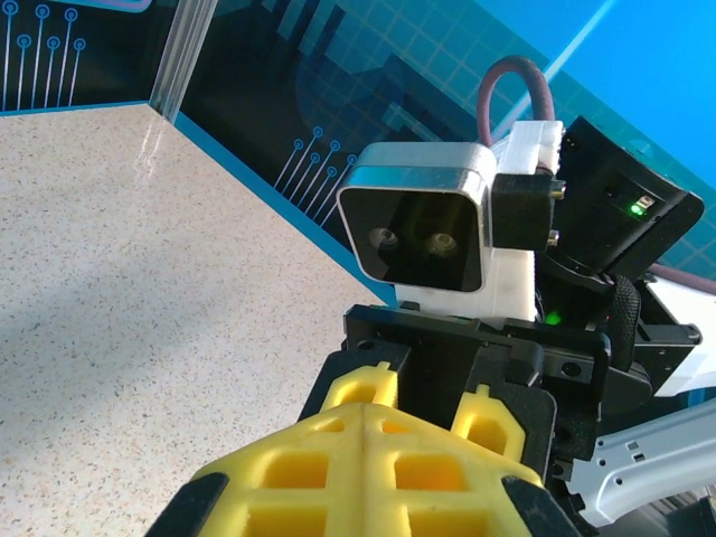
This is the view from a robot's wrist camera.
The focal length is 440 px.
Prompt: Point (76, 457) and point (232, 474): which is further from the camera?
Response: point (76, 457)

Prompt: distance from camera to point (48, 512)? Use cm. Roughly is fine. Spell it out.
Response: thirty-one centimetres

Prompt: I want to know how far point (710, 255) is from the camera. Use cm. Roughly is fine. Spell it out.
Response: fifty-seven centimetres

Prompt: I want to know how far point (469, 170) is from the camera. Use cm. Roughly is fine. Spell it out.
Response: twelve centimetres

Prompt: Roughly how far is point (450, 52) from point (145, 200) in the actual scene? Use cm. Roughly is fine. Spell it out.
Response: forty-six centimetres

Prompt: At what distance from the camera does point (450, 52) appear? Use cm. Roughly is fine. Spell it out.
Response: sixty centimetres

